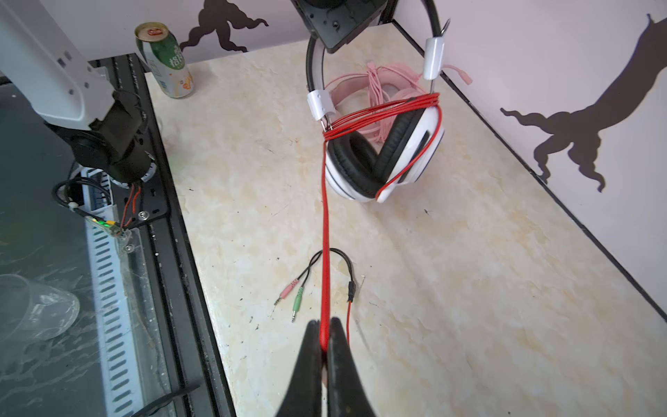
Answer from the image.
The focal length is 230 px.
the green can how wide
6.3 centimeters

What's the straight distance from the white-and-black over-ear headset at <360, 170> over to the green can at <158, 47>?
42.0 centimeters

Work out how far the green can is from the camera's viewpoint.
41.4 centimeters

